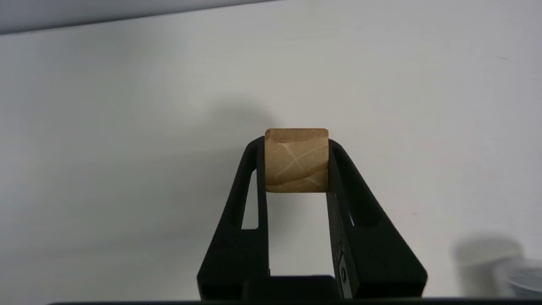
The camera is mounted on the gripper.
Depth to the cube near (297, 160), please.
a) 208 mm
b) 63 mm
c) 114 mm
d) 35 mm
c)
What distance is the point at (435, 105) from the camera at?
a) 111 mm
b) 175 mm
b)
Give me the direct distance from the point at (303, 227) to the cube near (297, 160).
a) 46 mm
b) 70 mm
b)
